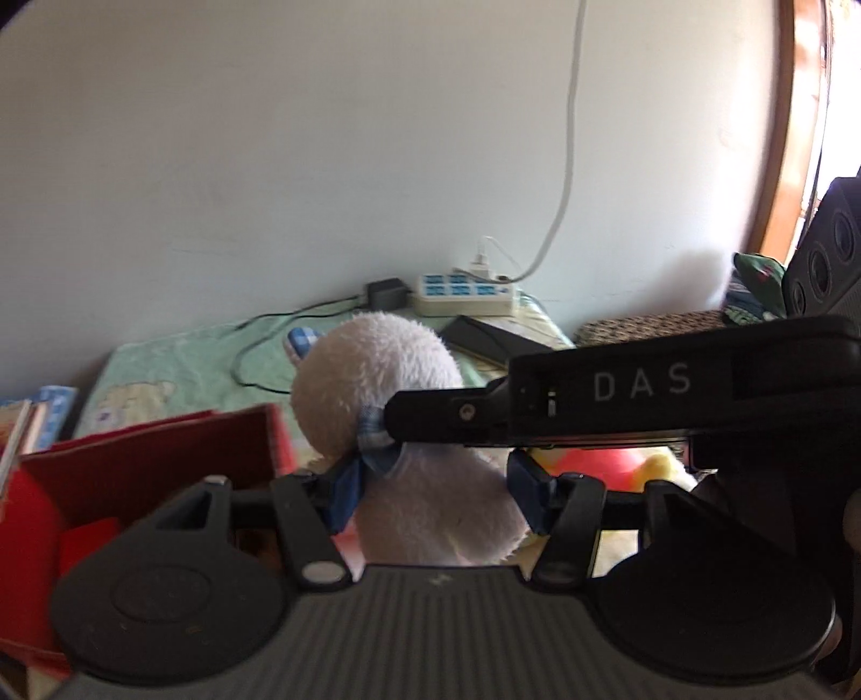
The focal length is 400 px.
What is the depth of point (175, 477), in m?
0.277
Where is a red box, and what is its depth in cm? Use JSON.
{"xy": [121, 475], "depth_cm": 25.1}
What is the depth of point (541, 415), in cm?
8.5
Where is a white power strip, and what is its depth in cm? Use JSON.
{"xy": [437, 295], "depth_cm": 62.0}
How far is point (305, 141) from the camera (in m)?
0.507
